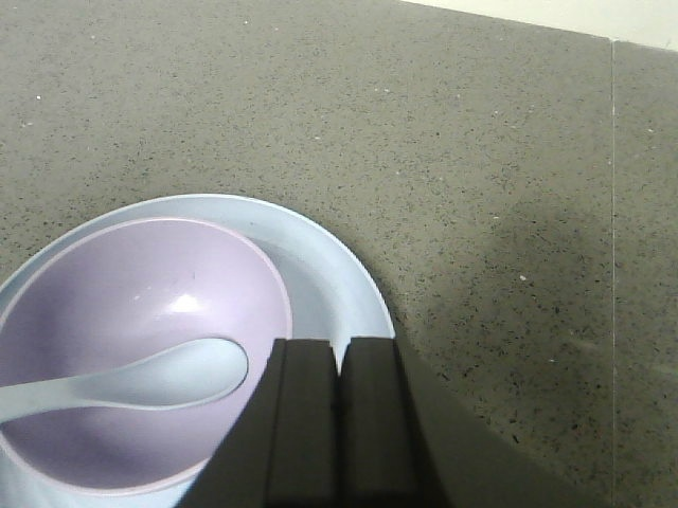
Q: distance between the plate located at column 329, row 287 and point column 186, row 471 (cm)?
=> About 13 cm
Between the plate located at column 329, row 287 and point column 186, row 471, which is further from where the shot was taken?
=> The plate located at column 329, row 287
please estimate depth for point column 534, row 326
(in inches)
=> About 12 in
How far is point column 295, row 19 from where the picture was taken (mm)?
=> About 508 mm
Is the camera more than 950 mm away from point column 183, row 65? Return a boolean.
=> False
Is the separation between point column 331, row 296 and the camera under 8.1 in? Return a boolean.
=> False
